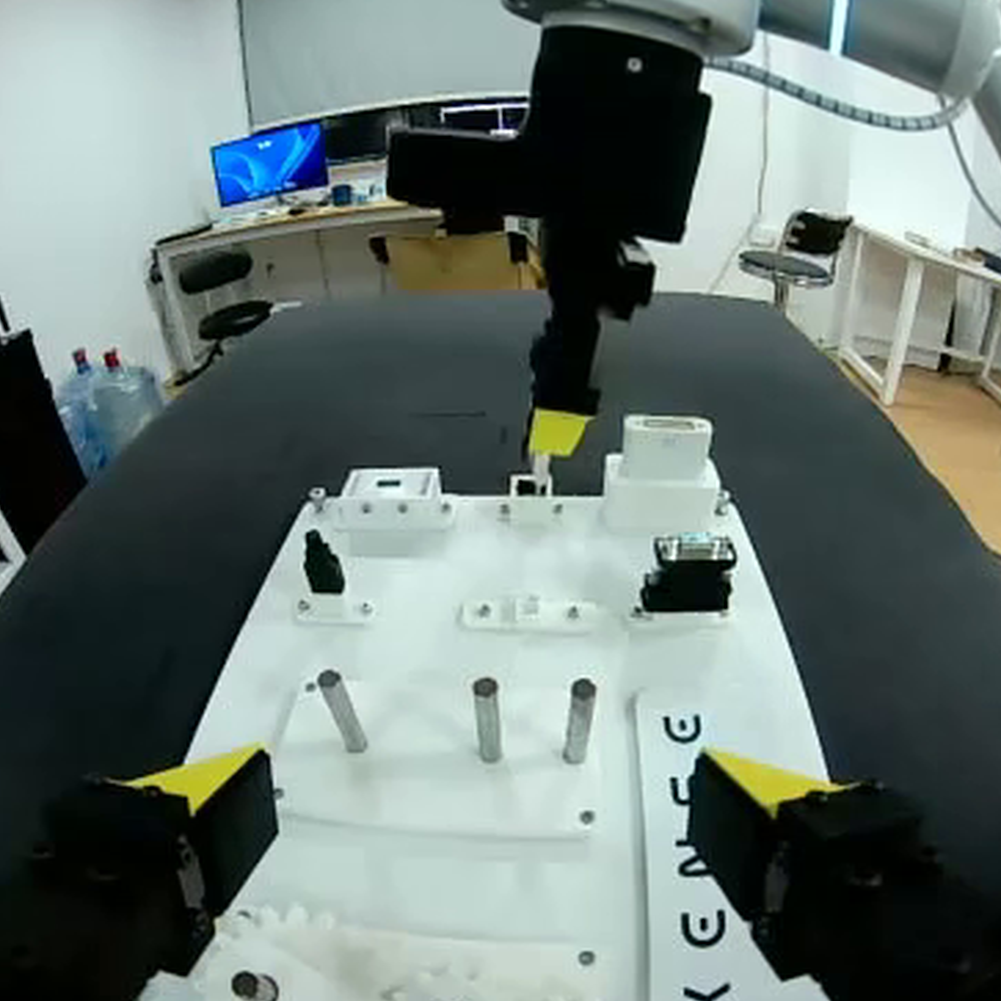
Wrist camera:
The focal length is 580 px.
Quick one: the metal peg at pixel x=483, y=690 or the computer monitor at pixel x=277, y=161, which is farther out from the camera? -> computer monitor
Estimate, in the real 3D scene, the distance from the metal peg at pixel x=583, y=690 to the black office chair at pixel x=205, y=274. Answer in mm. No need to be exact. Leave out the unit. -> 2340
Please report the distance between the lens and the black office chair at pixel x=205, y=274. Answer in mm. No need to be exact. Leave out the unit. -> 1918
